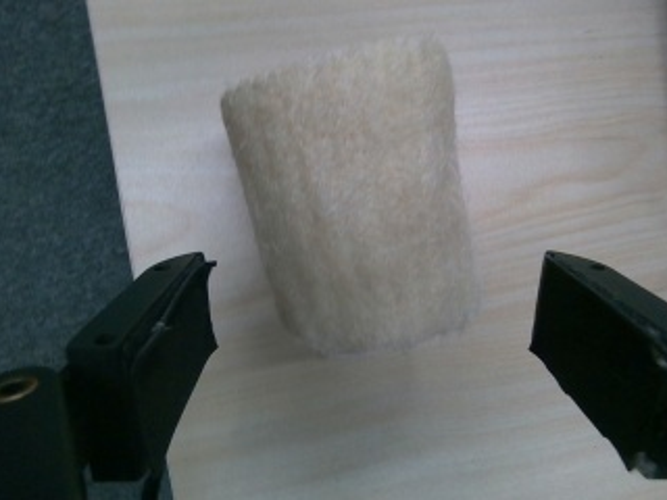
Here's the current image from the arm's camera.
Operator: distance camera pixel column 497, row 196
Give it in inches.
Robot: approx. 7.1 inches
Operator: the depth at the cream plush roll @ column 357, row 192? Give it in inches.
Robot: approx. 4.2 inches
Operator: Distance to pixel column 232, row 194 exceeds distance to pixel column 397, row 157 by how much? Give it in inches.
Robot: approx. 2.2 inches
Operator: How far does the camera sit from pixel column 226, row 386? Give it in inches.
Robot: approx. 6.5 inches
